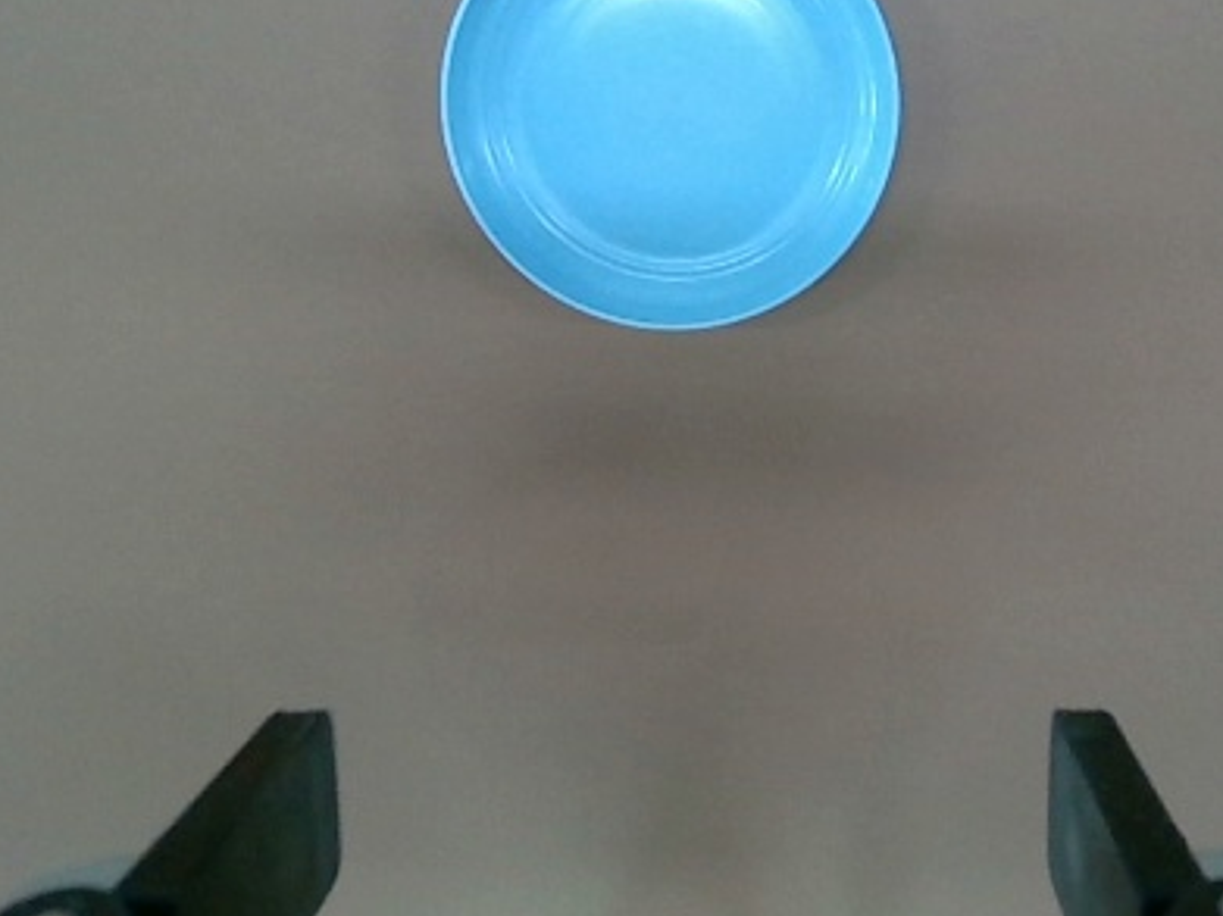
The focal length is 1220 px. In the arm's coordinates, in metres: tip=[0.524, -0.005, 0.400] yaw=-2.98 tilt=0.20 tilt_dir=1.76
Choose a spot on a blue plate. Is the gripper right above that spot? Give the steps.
Blue plate: at (670, 60)
Where the gripper would land: (742, 169)
Offset right in the image ~ -0.030 m
Offset up in the image ~ 0.050 m
Image right, in the arm's axes = (cos(yaw), sin(yaw)) = (cos(-2.98), sin(-2.98)) = (-0.987, -0.161)
Image up, in the arm's axes = (-sin(yaw), cos(yaw)) = (0.161, -0.987)
Move = offset right * image right + offset up * image up = -0.030 * (-0.987, -0.161) + 0.050 * (0.161, -0.987) = (0.038, -0.045) m
Target = tip + move = (0.524, -0.005) + (0.038, -0.045) = (0.562, -0.050) m
Length of the move = sqrt(0.038**2 + (-0.045)**2) = 0.059 m
Lined up (within 0.02 m)? 0.059 >= 0.02, so no
